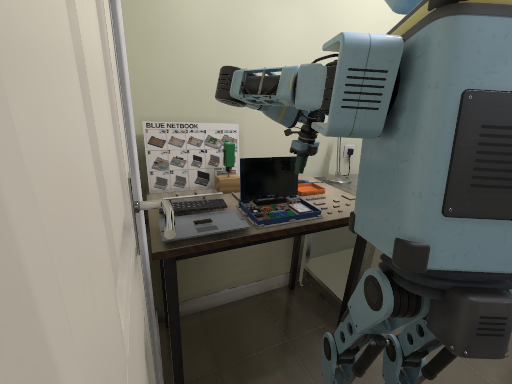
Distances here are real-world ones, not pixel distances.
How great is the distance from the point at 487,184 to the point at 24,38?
0.54 metres

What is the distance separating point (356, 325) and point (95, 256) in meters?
0.67

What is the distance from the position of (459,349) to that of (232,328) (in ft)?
3.86

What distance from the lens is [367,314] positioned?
0.57 m

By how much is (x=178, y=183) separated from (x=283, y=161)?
0.48 meters

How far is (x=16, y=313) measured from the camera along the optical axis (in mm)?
61

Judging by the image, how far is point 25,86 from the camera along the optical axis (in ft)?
0.21

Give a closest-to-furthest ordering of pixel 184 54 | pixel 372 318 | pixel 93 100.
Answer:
pixel 93 100, pixel 372 318, pixel 184 54

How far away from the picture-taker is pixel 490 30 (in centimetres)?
35.2

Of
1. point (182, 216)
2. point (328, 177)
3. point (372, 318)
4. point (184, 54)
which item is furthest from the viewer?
point (328, 177)

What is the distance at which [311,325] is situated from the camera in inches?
56.00

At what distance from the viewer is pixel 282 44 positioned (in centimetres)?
117.0

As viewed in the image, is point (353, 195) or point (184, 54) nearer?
point (184, 54)

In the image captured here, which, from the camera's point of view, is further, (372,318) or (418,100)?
(372,318)

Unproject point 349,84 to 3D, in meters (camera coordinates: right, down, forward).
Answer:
(0.161, -0.186, 0.414)

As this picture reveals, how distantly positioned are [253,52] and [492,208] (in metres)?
1.08

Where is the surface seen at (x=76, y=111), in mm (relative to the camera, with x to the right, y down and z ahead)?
(-86, -38, 115)

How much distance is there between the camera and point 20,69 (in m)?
0.06

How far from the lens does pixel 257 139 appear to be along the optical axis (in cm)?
127.8

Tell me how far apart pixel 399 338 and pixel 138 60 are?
1.39m

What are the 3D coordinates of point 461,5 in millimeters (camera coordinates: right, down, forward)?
(298, -271, 348)

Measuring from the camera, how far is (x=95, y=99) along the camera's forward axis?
19.3 cm
